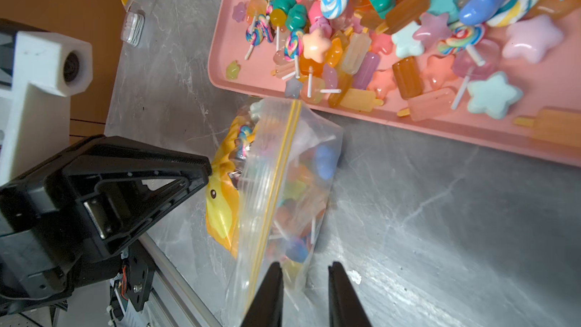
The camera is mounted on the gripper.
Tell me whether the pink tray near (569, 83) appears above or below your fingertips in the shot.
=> The pink tray near (569, 83) appears above the fingertips in the shot.
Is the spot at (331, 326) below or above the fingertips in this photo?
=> The spot at (331, 326) appears below the fingertips in the photo.
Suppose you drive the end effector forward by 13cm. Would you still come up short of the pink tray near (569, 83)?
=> no
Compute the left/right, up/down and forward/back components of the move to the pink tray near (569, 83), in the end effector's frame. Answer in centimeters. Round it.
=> The fingertips will meet the pink tray near (569, 83) after a gripper-frame move of 13cm to the right, 6cm up and 6cm forward.
